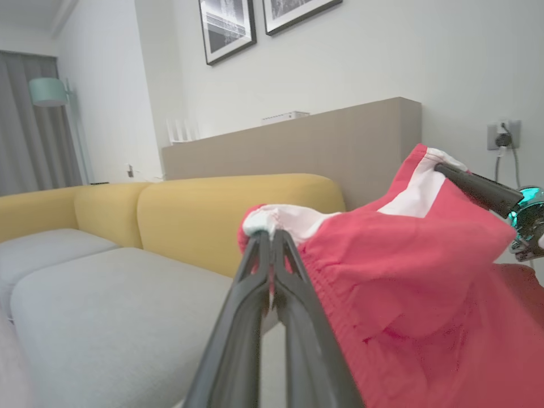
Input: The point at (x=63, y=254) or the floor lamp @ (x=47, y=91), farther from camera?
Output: floor lamp @ (x=47, y=91)
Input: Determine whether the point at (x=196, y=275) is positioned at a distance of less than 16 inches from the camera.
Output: no
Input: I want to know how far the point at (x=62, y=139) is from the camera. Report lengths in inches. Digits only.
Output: 118.5
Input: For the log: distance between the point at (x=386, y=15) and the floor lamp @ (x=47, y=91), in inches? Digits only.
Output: 111.3
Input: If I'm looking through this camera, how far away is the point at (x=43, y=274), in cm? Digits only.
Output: 111.3
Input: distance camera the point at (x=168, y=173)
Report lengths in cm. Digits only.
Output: 183.5
